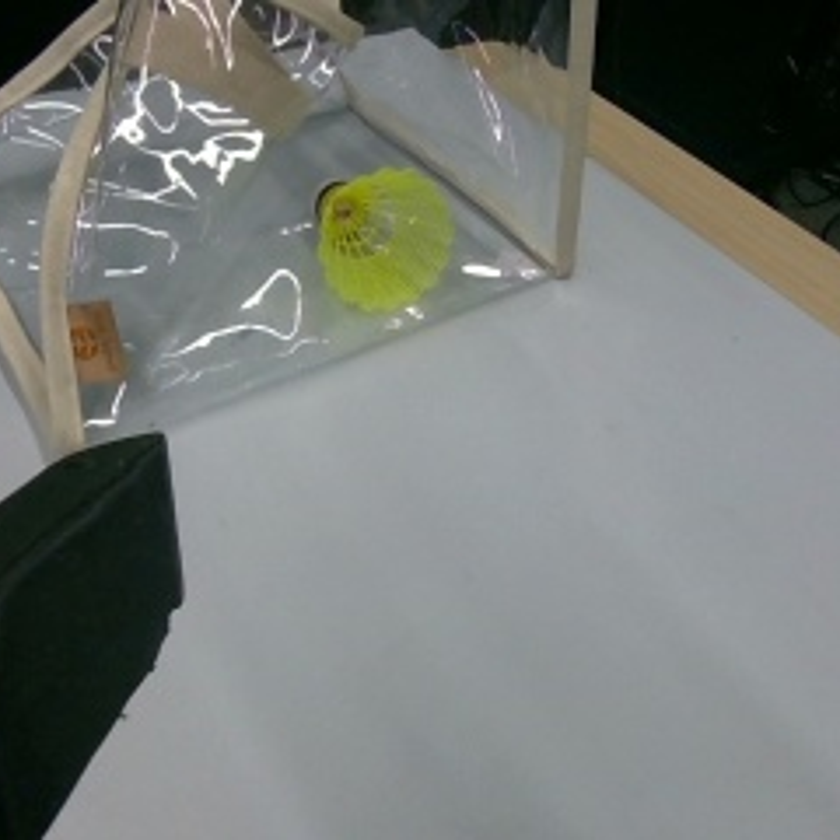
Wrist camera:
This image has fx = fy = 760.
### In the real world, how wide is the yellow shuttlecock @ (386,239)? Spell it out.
Seven centimetres

